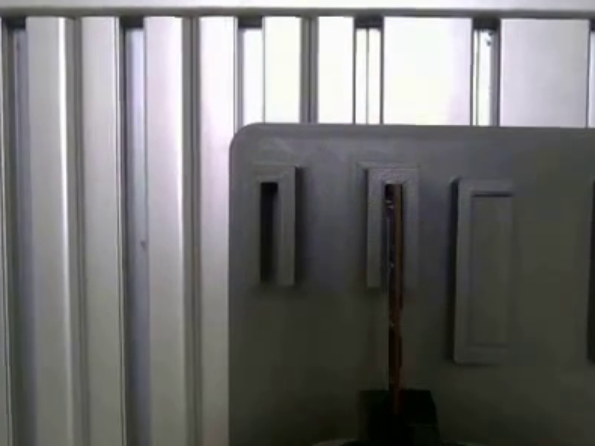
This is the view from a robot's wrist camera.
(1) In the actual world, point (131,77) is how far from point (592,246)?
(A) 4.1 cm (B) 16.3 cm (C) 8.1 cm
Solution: (B) 16.3 cm
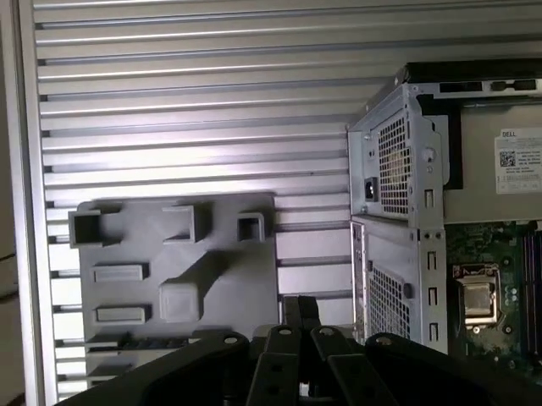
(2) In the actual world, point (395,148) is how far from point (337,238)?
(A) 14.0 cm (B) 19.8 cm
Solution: (A) 14.0 cm
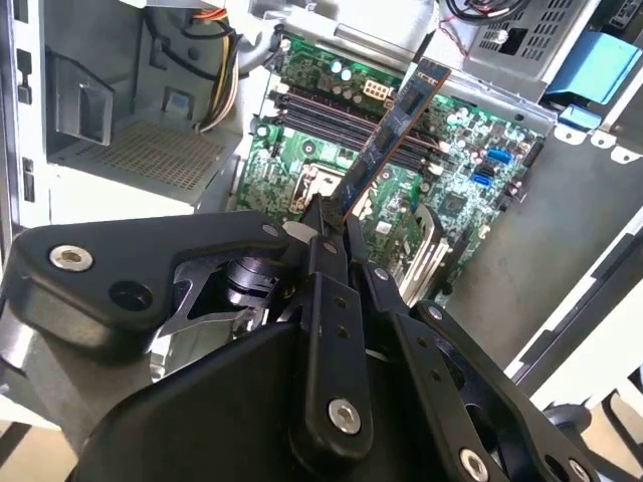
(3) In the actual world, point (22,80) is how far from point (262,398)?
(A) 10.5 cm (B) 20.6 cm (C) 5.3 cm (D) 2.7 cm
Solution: (B) 20.6 cm
